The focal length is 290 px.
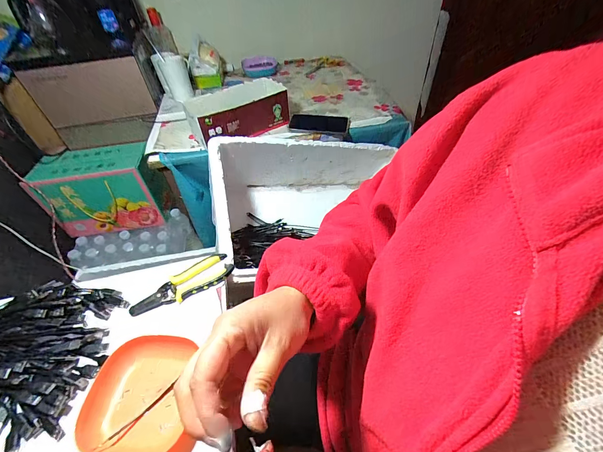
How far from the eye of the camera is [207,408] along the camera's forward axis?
184mm

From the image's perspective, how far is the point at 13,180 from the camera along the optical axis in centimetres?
79.4

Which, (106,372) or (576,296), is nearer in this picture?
(576,296)

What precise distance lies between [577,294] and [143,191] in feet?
3.255

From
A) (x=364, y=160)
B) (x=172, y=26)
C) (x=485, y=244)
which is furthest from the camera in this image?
(x=172, y=26)

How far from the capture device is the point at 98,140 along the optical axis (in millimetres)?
916

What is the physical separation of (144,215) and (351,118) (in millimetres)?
729

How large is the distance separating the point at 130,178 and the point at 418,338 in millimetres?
892

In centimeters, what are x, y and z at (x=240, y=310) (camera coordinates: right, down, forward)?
(-4.8, 6.8, 23.1)

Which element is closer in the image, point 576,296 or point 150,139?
point 576,296

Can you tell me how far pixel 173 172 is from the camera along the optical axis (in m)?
0.758

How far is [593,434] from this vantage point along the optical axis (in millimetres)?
145

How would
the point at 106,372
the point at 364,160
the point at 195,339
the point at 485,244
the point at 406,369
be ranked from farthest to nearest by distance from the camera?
the point at 364,160 > the point at 195,339 > the point at 106,372 > the point at 406,369 > the point at 485,244

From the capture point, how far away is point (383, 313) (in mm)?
267

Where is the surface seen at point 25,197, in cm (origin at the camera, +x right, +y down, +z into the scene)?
(-79.4, -8.3, 83.2)

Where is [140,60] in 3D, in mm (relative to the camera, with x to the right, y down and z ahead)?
(-482, -499, 866)

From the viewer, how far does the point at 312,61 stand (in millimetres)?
1108

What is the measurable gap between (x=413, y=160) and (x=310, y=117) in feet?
2.037

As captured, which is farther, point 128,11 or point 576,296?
point 128,11

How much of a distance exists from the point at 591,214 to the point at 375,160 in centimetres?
71.4

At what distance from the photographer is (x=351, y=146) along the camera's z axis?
2.501 ft

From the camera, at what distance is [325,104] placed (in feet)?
2.914

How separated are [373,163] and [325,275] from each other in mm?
648
